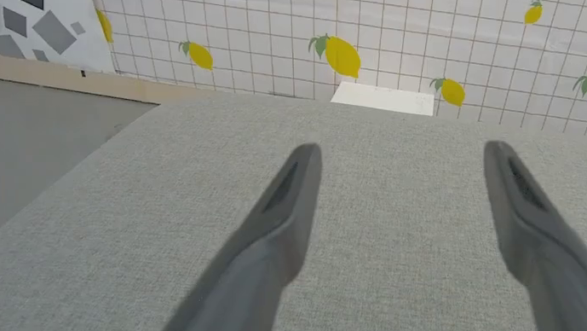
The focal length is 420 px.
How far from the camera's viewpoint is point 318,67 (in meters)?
0.953

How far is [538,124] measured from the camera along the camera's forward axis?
850mm

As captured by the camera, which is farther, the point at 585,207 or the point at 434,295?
the point at 585,207

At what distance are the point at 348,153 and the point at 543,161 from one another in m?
0.174

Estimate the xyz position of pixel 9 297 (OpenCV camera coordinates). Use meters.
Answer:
(-0.159, 0.074, 0.276)

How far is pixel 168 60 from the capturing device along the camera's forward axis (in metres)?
1.069

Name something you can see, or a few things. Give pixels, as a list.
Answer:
- white box [382,97]

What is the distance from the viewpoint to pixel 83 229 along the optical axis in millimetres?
316

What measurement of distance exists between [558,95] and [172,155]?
811 mm

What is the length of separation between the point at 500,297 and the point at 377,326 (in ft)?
0.241

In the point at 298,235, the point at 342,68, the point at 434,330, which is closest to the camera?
the point at 298,235

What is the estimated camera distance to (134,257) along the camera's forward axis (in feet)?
0.942

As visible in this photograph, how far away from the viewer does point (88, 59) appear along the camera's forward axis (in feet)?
3.744

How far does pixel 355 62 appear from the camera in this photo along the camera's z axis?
0.915 meters

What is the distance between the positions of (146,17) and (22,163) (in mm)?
411

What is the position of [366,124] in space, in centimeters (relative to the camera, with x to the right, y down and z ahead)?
(7.1, -4.1, 39.9)

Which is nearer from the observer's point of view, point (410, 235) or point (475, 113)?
point (410, 235)

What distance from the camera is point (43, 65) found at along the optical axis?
3.940 feet
